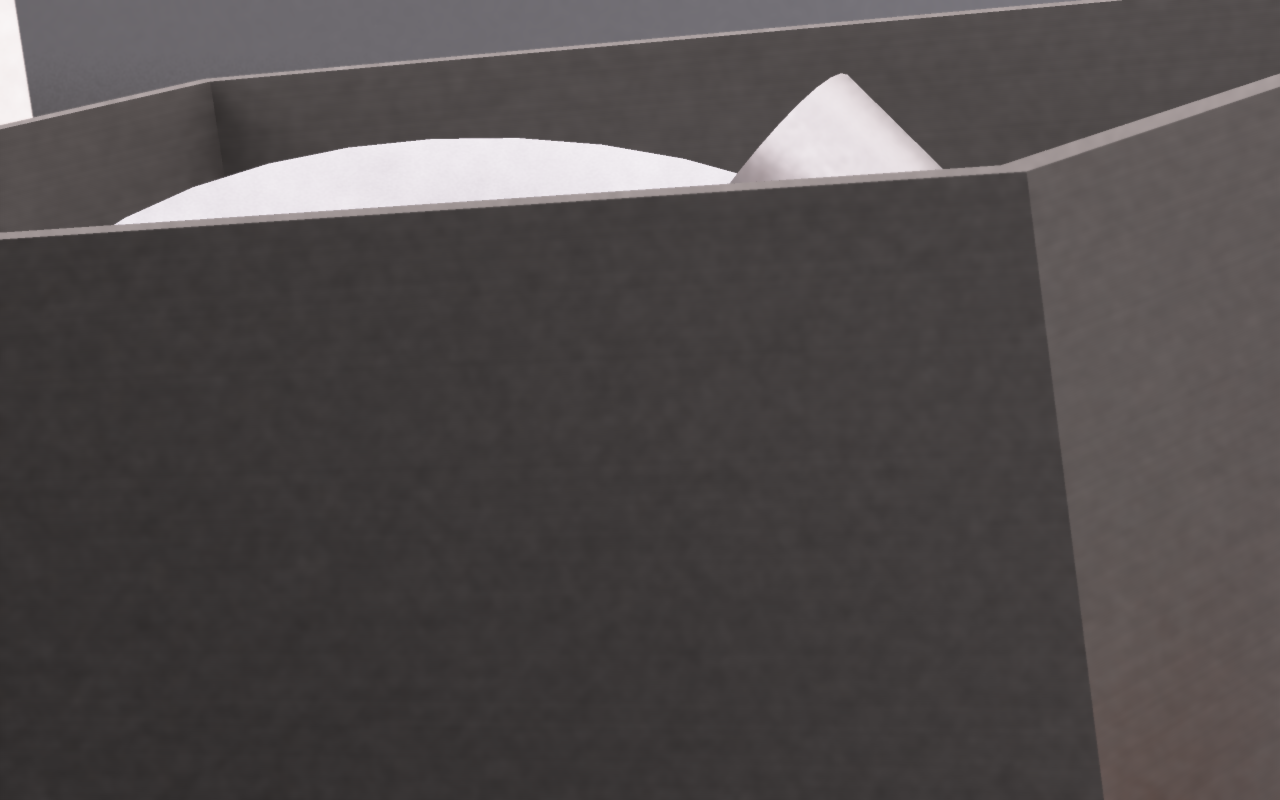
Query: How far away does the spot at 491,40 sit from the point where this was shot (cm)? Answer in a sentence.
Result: The distance between the lens and the spot at 491,40 is 172.6 cm.
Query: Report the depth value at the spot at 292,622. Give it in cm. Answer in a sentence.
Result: The estimated depth of the spot at 292,622 from the camera is 77.9 cm.
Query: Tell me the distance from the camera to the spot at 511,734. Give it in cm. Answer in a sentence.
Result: The spot at 511,734 is at a depth of 75.8 cm.
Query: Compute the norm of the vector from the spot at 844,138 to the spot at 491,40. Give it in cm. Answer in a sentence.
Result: The distance from the spot at 844,138 to the spot at 491,40 is 90.2 cm.
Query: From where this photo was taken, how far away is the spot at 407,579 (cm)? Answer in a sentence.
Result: Along the camera's viewing axis, the spot at 407,579 is 76.3 cm out.
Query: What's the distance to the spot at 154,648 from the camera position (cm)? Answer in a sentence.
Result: The distance from the camera to the spot at 154,648 comes out to 79.7 cm.
